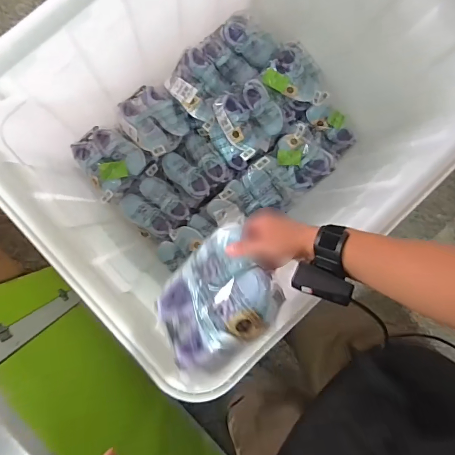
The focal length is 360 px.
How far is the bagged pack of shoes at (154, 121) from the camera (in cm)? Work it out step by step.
Opposite edges: (130, 96), (177, 147)
Real size ≈ 21.3 cm
Size in pixels = √((177 - 130)² + (147 - 96)²) = 69 px
Depth = focal length · real size / size in pixels = 360 · 21.3 / 69 = 111.1 cm
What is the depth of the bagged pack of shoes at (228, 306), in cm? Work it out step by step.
Opposite edges: (171, 347), (271, 272)
Real size ≈ 18.4 cm
Size in pixels = √((271 - 171)² + (347 - 272)²) = 125 px
Depth = focal length · real size / size in pixels = 360 · 18.4 / 125 = 53.0 cm
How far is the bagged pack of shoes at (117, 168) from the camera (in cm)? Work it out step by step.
Opposite edges: (83, 136), (132, 185)
Real size ≈ 21.4 cm
Size in pixels = √((132 - 83)² + (185 - 136)²) = 69 px
Depth = focal length · real size / size in pixels = 360 · 21.4 / 69 = 111.7 cm
